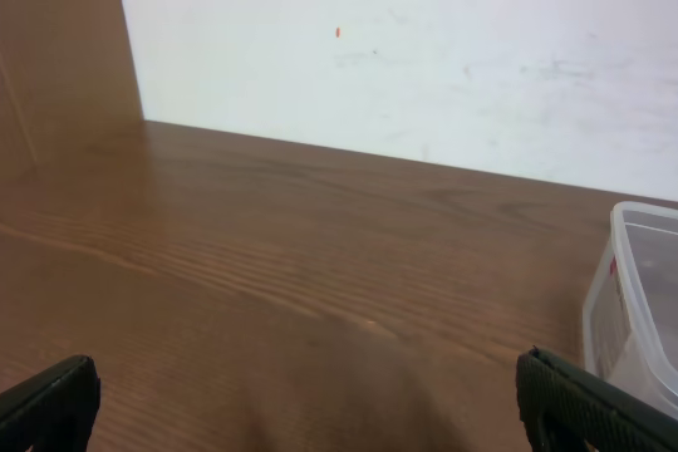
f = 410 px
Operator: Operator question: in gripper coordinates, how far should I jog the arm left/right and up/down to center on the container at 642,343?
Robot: Right by 17 centimeters, then down by 7 centimeters
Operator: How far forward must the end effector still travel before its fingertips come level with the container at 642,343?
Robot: 9 centimeters
